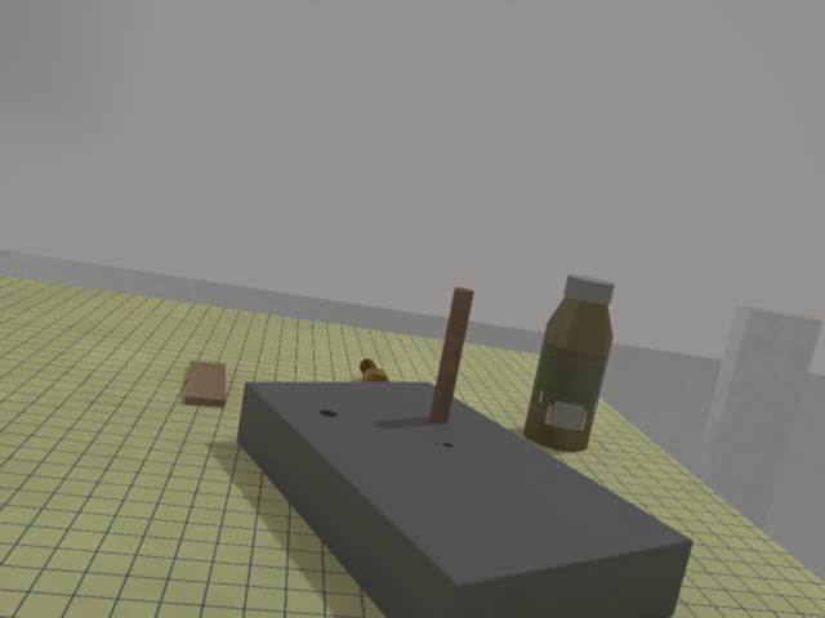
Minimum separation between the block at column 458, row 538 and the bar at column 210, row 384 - 4.8 cm
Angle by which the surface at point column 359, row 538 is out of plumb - 0°
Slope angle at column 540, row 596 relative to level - 90°
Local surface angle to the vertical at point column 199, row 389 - 90°
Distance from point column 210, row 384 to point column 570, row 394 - 22.5 cm
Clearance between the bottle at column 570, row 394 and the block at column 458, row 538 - 7.4 cm
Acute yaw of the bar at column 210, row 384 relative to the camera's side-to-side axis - 76°
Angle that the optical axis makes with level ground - 10°
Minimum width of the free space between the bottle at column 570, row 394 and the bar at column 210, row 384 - 19.3 cm
